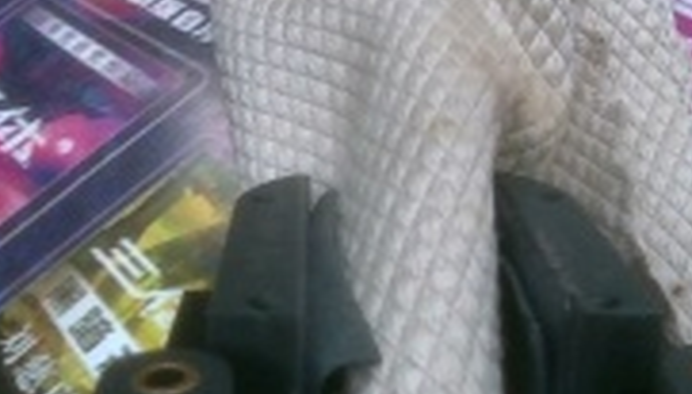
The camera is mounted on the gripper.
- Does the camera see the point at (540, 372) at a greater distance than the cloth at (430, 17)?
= No.
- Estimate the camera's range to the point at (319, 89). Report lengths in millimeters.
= 97
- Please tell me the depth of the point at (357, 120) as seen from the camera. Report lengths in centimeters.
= 9.3
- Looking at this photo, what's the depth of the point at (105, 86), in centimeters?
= 13.7
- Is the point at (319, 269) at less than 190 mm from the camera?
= Yes.
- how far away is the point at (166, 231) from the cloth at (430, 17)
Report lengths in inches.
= 2.1
